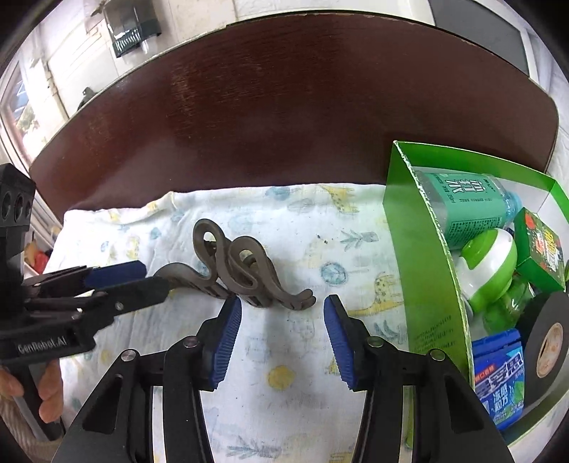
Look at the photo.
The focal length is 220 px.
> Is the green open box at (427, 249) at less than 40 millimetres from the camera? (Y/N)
N
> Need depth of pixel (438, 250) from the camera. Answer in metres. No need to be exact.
0.09 metres
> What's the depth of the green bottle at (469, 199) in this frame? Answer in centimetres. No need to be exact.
11 centimetres
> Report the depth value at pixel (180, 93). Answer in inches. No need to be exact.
5 inches
